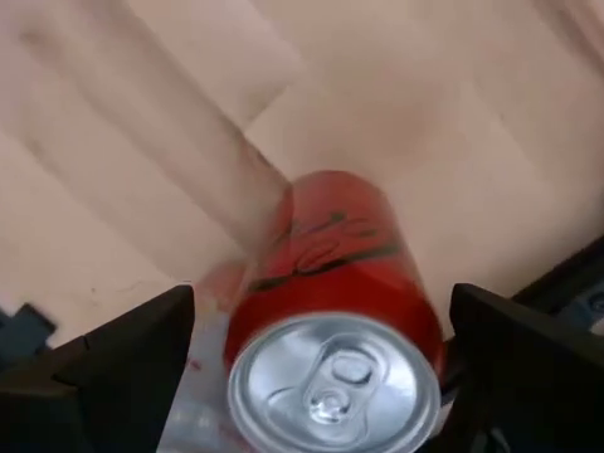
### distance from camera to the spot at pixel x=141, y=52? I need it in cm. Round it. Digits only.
19

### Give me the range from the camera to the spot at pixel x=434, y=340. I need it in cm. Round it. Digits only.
9

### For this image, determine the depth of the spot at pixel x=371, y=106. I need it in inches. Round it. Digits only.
7

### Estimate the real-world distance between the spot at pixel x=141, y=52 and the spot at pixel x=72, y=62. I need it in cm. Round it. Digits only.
4

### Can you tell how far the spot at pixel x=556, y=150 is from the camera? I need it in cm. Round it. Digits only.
19

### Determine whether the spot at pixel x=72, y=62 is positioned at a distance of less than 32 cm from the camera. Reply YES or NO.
YES.

